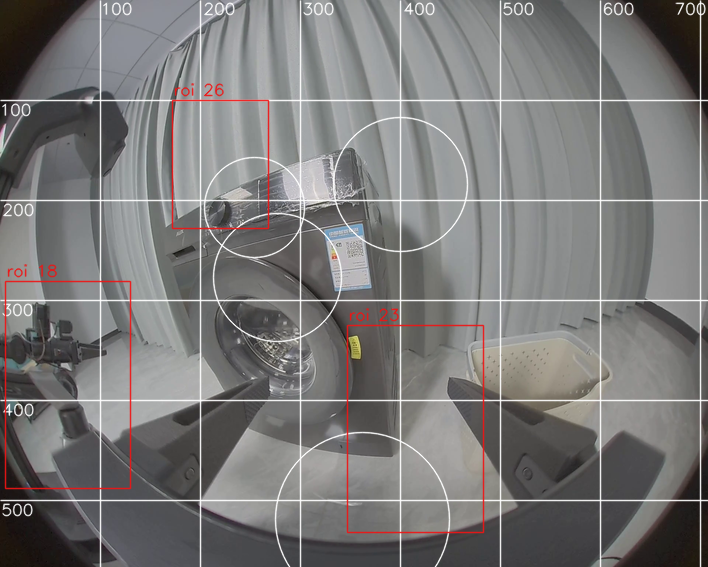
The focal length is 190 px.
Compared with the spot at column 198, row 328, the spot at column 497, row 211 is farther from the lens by 278 millimetres.
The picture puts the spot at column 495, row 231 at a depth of 746 millimetres.
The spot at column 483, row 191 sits 708 millimetres from the camera.
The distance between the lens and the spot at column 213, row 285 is 399 millimetres.
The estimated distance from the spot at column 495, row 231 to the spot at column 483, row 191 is 191 millimetres.
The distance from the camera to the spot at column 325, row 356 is 387 millimetres.
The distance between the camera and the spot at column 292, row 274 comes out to 355 millimetres.
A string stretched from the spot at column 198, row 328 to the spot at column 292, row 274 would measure 359 millimetres.
